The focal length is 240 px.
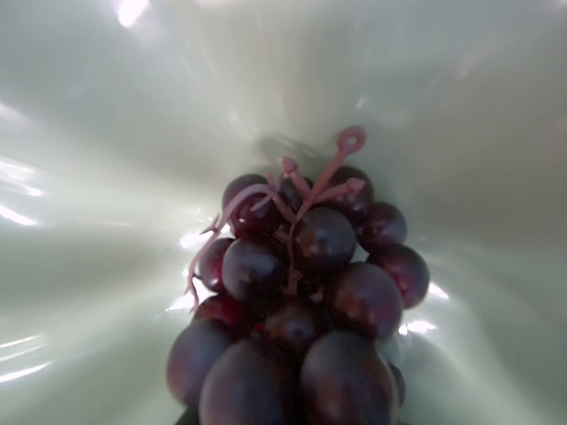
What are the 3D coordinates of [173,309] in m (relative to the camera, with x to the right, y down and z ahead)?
(-0.058, 0.048, 0.131)

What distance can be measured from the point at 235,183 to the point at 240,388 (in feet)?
0.19

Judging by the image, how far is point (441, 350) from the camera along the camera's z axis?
0.363 ft

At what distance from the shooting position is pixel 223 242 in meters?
0.09

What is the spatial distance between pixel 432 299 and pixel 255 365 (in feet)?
0.28

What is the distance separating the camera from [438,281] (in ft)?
0.33

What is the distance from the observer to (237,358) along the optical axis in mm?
65

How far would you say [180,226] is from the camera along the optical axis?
0.359 feet

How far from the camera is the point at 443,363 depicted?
0.366 ft

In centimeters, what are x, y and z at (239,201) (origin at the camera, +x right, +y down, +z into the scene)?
(-1.6, -0.4, 8.7)

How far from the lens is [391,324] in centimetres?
7.4

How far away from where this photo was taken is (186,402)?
7.3 centimetres

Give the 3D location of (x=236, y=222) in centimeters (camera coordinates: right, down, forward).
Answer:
(-1.7, 0.3, 9.0)

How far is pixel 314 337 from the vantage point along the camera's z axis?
74 millimetres

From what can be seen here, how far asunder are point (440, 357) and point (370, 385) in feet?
0.26
